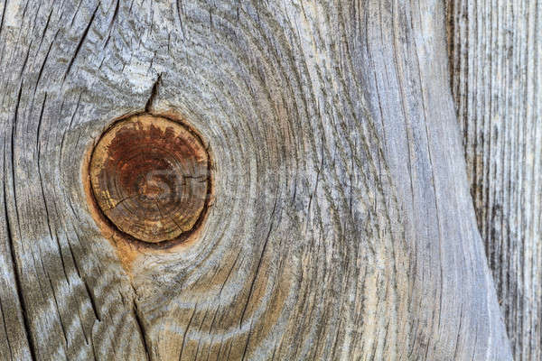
To fit around the round wood knot at pixel (151,178), the fingers should spread 3.1 cm.
The round wood knot at pixel (151,178) lies at roughly 18.2 cm from the camera.
